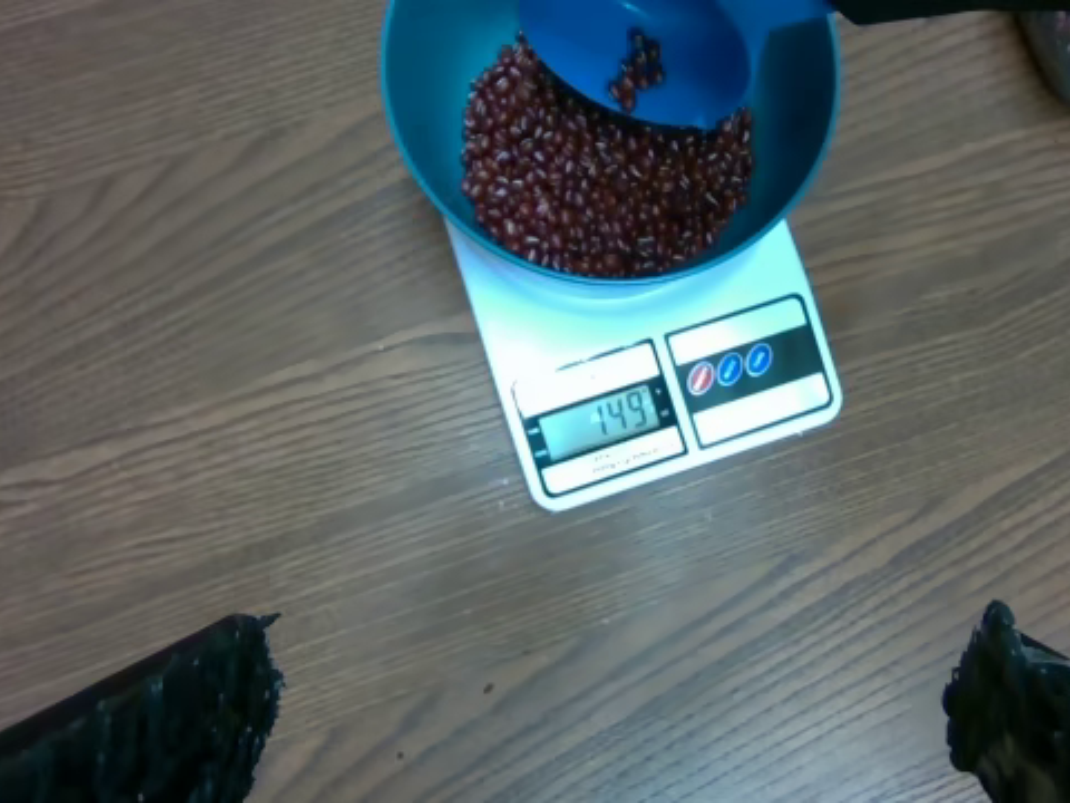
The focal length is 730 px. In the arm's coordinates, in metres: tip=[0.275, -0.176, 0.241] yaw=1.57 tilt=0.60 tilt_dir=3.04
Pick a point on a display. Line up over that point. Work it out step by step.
Display: at (614, 415)
Spot straight below the gripper: (588, 550)
Offset right in the picture ≈ 0.010 m
Offset up in the picture ≈ 0.062 m
Picture right, in the arm's axes = (cos(yaw), sin(yaw)) = (cos(1.57), sin(1.57)) = (0.001, 1.000)
Picture up, in the arm's axes = (-sin(yaw), cos(yaw)) = (-1.000, 0.001)
Move = offset right · picture right + offset up · picture up = 0.010 · (0.001, 1.000) + 0.062 · (-1.000, 0.001) = (-0.062, 0.010) m
New position = tip + move = (0.275, -0.176) + (-0.062, 0.010) = (0.213, -0.166) m
Length of the move = √((-0.062)² + 0.010²) = 0.063 m
Lined up to begin with (within 0.02 m)? 0.063 ≥ 0.02, so no
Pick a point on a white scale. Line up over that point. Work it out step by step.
White scale: at (663, 375)
Spot straight below the gripper: (588, 550)
Offset right in the picture ≈ 0.033 m
Offset up in the picture ≈ 0.081 m
Picture right, in the arm's axes = (cos(yaw), sin(yaw)) = (cos(1.57), sin(1.57)) = (0.001, 1.000)
Picture up, in the arm's axes = (-sin(yaw), cos(yaw)) = (-1.000, 0.001)
Move = offset right · picture right + offset up · picture up = 0.033 · (0.001, 1.000) + 0.081 · (-1.000, 0.001) = (-0.081, 0.033) m
New position = tip + move = (0.275, -0.176) + (-0.081, 0.033) = (0.194, -0.143) m
Length of the move = √((-0.081)² + 0.033²) = 0.087 m
Lined up to begin with (within 0.02 m)? 0.087 ≥ 0.02, so no
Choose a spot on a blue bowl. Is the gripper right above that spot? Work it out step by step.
Blue bowl: at (444, 34)
Spot straight below the gripper: (588, 550)
Offset right in the picture ≈ -0.063 m
Offset up in the picture ≈ 0.209 m
Picture right, in the arm's axes = (cos(yaw), sin(yaw)) = (cos(1.57), sin(1.57)) = (0.001, 1.000)
Picture up, in the arm's axes = (-sin(yaw), cos(yaw)) = (-1.000, 0.001)
Move = offset right · picture right + offset up · picture up = -0.063 · (0.001, 1.000) + 0.209 · (-1.000, 0.001) = (-0.209, -0.063) m
New position = tip + move = (0.275, -0.176) + (-0.209, -0.063) = (0.066, -0.239) m
Length of the move = √((-0.209)² + (-0.063)²) = 0.218 m
Lined up (within 0.02 m)? 0.218 ≥ 0.02, so no
